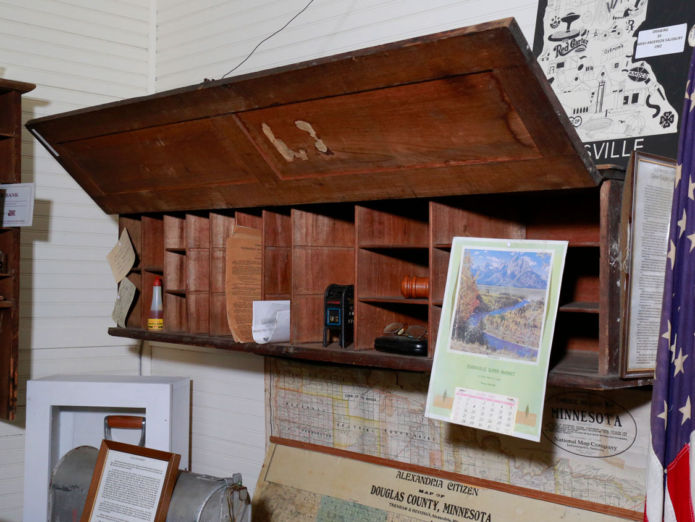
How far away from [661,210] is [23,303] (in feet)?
10.8

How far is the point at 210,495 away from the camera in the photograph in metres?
2.79

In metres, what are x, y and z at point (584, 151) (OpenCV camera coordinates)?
(0.68, -0.31, 1.99)

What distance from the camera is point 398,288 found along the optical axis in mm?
2920

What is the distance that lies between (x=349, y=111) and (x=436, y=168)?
35 cm

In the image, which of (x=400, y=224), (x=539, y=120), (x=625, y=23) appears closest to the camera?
(x=539, y=120)

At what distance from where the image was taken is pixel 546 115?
6.29ft

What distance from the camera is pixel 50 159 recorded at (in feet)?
13.2

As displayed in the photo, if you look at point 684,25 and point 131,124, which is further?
point 131,124

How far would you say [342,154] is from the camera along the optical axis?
2.52 metres

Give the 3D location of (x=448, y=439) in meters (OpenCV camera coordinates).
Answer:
(0.42, 0.75, 2.91)

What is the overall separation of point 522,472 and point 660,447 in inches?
30.4

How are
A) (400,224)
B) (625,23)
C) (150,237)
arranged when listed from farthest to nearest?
(150,237), (400,224), (625,23)

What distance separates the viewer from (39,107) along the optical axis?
3.97 meters

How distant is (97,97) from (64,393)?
5.63ft

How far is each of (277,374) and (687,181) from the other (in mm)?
2275

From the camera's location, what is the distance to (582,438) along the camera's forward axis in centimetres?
252

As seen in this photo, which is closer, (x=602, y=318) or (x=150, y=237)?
(x=602, y=318)

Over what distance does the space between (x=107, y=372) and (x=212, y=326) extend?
1283 mm

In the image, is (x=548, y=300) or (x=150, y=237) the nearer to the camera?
(x=548, y=300)

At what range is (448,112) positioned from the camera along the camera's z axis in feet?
6.96

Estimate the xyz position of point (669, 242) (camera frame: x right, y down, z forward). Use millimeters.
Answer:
(951, -54, 2016)

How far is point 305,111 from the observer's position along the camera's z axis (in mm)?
2439
